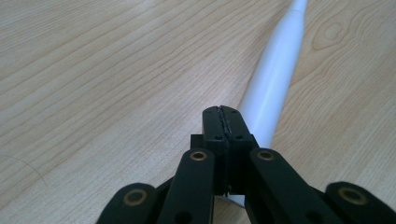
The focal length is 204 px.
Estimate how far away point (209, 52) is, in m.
0.158
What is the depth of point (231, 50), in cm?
16.1
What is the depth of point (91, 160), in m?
0.121
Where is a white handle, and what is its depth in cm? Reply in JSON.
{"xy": [274, 84], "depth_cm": 13.5}
